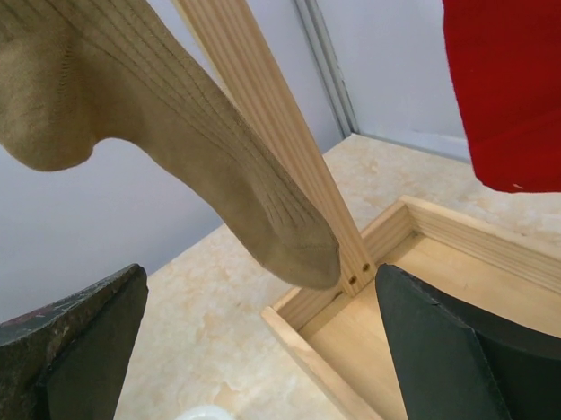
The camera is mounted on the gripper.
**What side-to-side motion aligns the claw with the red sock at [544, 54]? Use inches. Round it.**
right: 5 in

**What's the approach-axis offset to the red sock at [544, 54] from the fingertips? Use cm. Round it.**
roughly 9 cm

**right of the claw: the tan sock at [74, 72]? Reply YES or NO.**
NO

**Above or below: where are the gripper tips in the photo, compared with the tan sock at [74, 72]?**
below

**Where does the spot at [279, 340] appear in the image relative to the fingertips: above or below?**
below

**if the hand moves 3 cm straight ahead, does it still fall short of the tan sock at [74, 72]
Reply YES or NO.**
YES

